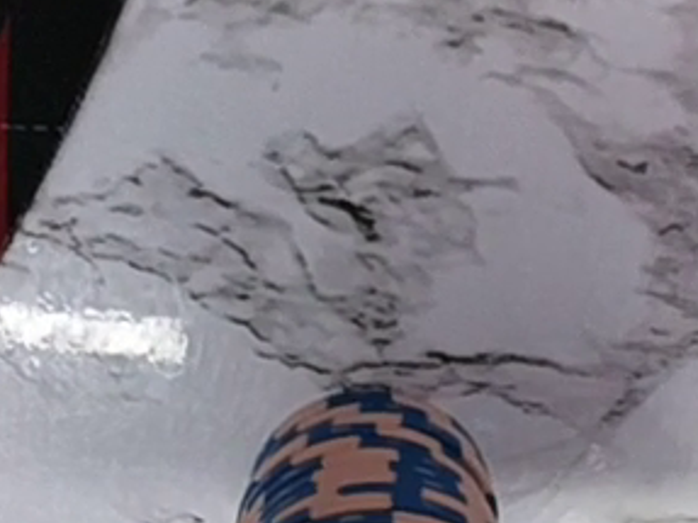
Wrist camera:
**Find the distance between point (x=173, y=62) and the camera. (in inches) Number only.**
4.6

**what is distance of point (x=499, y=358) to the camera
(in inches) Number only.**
5.1

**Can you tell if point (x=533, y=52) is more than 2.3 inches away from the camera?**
Yes.

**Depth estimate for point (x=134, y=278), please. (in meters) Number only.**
0.126

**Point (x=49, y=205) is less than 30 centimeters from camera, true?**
Yes.

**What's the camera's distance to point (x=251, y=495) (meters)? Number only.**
0.119

